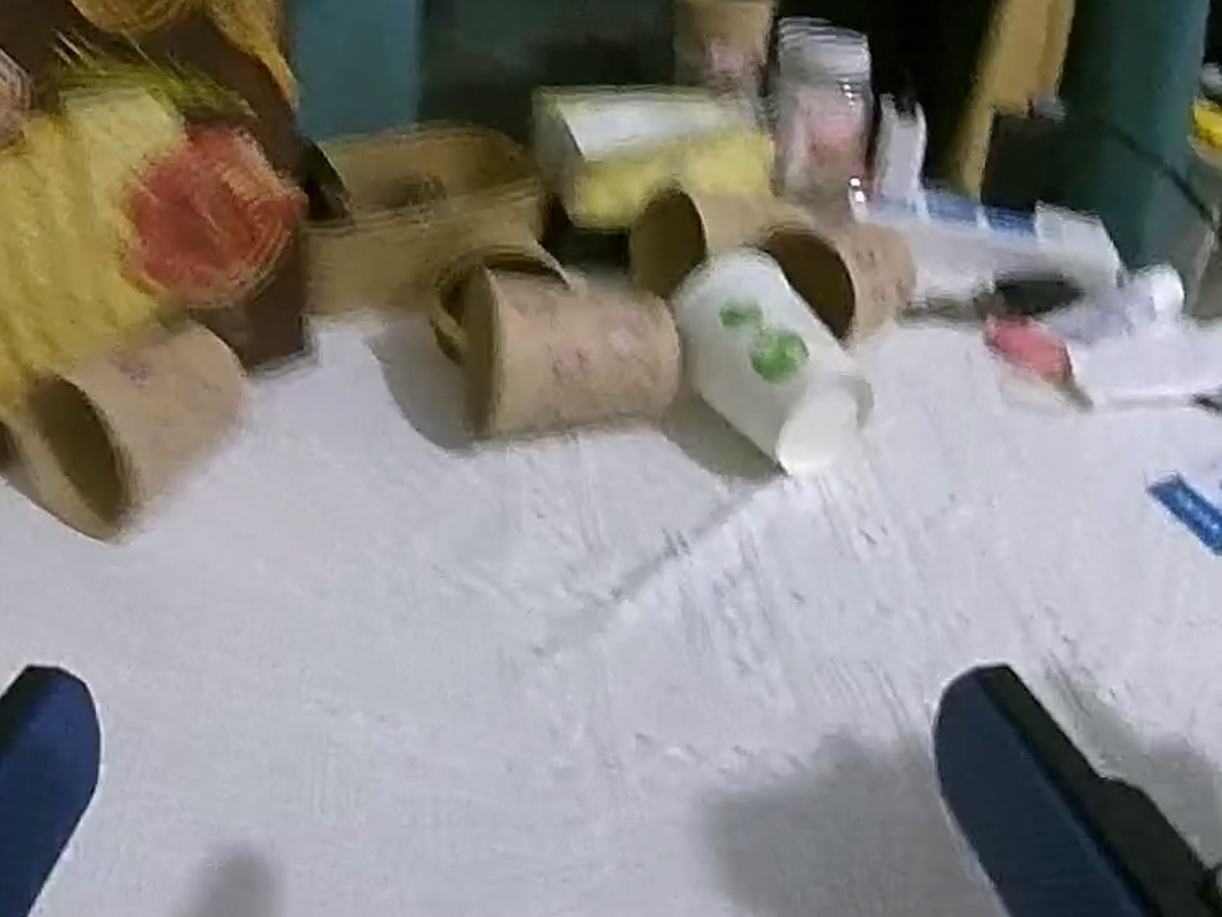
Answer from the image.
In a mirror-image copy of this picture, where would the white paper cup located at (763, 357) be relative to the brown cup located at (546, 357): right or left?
left
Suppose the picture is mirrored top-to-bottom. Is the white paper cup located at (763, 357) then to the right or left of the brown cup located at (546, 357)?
right
